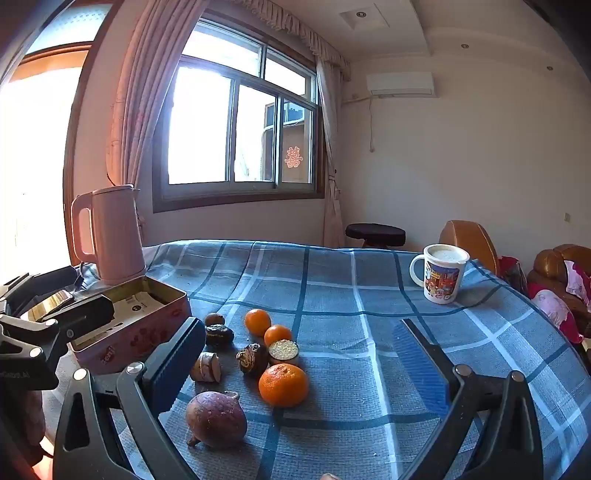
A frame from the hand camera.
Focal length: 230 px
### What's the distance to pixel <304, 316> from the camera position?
0.35 m

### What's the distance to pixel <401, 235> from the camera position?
1.92 m

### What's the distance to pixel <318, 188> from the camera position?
2.41 m

